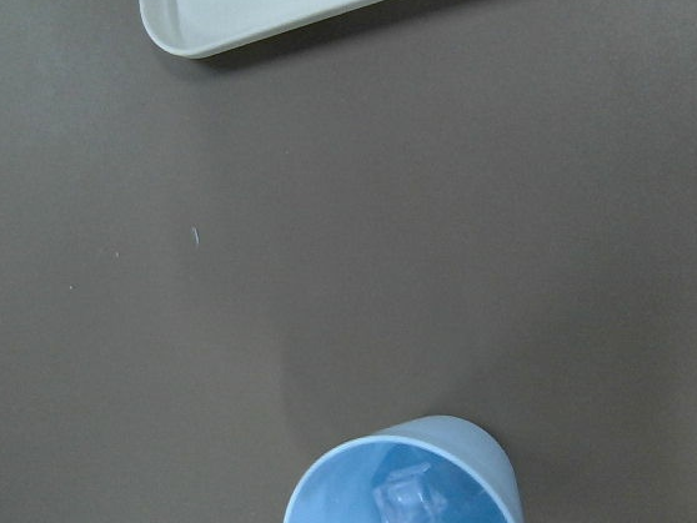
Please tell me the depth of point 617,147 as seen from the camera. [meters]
Point 617,147 sits about 0.232m away.
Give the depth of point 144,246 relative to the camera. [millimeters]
Roughly 307mm from the viewpoint.
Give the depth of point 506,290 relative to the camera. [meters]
0.243m, roughly.
